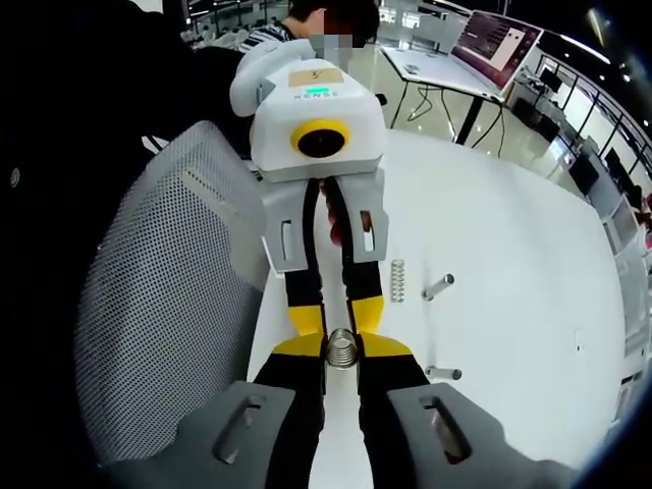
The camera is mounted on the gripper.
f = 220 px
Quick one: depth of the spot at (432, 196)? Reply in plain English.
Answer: The estimated depth of the spot at (432, 196) from the camera is 32.9 centimeters.
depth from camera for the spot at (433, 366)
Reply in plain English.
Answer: The depth of the spot at (433, 366) is 19.8 centimeters.
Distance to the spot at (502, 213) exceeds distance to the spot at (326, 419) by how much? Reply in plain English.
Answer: The spot at (502, 213) sits deeper in the scene than the spot at (326, 419), by 14.7 centimeters.
